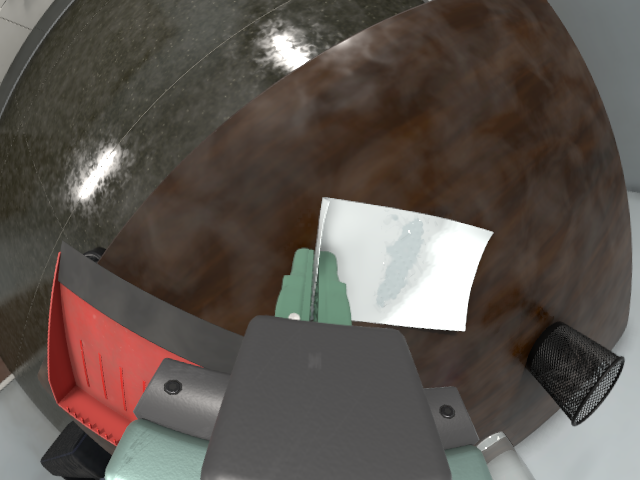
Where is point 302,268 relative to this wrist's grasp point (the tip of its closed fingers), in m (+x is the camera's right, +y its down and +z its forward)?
(-0.006, 0.001, -0.030)

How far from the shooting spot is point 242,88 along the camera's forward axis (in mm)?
754

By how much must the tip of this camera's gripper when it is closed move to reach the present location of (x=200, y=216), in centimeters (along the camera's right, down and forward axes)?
(-7.9, -3.0, 0.0)

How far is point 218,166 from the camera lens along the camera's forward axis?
0.16 m

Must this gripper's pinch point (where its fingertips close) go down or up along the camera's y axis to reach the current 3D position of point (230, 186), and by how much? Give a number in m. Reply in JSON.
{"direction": "up", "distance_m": 0.049}

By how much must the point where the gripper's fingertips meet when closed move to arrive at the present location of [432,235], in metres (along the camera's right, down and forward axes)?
(0.084, -0.017, 0.008)

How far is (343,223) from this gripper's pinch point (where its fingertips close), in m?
0.03

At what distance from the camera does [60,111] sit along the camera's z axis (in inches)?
27.55

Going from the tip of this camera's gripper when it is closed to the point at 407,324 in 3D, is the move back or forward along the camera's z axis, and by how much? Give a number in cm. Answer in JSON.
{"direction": "forward", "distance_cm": 1.9}

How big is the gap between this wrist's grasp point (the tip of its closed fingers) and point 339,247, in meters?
0.02

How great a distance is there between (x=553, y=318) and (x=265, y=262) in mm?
308

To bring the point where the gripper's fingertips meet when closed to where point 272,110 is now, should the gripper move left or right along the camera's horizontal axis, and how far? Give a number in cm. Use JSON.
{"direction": "left", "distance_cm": 2.7}

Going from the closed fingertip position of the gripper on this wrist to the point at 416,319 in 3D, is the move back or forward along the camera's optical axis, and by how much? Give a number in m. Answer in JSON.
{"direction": "forward", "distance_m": 0.020}

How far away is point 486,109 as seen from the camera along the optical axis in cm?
15.6

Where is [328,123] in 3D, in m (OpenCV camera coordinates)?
(0.005, -0.075, 0.158)

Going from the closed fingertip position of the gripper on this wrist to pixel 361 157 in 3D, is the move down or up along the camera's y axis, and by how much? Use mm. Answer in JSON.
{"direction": "up", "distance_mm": 68}

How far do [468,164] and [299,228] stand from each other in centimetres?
13.1

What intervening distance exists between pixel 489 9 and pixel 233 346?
1.206 feet

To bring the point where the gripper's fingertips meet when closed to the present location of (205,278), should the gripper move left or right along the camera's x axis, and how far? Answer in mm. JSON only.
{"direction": "left", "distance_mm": 80}

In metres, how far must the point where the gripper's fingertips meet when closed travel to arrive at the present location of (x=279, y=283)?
0.03
